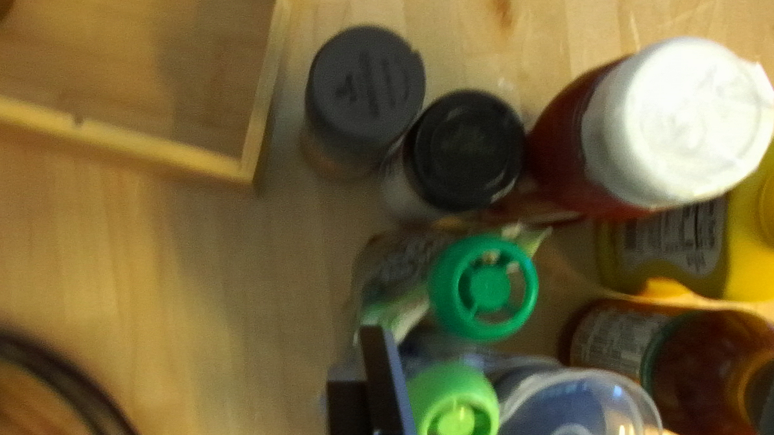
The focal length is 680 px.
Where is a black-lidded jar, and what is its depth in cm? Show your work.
Location: (365, 81)
Edge pixels: (305, 98), (420, 108)
Size in pixels = sqrt((420 - 305)^2 + (108 - 98)^2) = 115 px
Physical size: about 4.2 cm
Depth = focal length * physical size / size in pixels = 680 * 4.2 / 115 = 24.8 cm
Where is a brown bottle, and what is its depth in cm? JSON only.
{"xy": [698, 353], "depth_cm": 25.7}
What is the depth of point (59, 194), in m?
0.357
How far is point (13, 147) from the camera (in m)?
0.355
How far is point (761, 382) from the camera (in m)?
0.232
